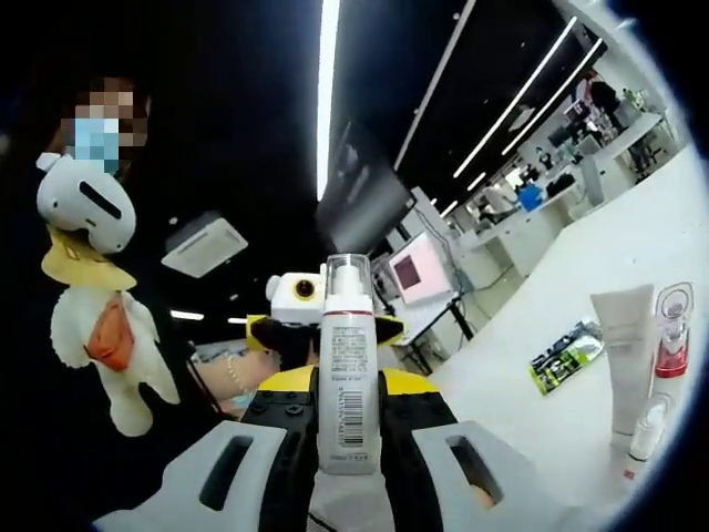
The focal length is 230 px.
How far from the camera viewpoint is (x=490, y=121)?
11.167 ft

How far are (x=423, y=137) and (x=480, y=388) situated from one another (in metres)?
3.93

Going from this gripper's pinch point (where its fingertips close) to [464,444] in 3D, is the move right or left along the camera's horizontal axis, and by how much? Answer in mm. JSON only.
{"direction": "right", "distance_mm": 23}

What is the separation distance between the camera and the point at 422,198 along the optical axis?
4.74m

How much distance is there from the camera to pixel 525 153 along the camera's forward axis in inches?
144.52

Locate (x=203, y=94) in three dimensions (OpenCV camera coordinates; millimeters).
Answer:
(-1119, -1321, 1151)

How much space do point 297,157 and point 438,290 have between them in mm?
2265

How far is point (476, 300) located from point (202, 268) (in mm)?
4081

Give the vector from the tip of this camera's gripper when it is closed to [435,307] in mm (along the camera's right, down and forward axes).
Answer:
(280, 78, 630)

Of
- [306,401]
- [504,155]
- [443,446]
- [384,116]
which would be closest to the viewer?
[443,446]

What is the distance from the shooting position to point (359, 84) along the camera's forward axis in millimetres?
1933

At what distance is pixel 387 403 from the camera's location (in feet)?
0.26

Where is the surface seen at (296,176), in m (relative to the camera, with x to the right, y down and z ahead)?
(-0.656, -1.113, 2.659)

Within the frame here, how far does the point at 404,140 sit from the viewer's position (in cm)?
316.9

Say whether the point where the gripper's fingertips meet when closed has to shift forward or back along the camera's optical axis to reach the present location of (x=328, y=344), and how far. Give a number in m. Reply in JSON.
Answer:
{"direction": "back", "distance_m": 0.021}

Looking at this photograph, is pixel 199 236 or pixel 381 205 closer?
pixel 381 205

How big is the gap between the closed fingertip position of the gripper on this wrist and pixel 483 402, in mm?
366

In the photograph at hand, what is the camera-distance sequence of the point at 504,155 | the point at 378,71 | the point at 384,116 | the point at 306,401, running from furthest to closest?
the point at 504,155, the point at 384,116, the point at 378,71, the point at 306,401

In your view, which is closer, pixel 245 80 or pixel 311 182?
pixel 245 80

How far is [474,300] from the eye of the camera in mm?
3320

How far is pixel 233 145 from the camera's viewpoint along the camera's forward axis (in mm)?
1781

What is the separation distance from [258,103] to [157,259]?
7.526 feet

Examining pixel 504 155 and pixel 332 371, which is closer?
pixel 332 371

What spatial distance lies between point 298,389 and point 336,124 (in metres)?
2.85

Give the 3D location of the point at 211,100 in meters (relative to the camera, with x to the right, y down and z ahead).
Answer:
(-1.088, -1.313, 1.240)

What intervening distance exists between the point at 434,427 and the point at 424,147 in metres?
4.41

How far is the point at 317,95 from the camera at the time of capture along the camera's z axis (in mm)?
1659
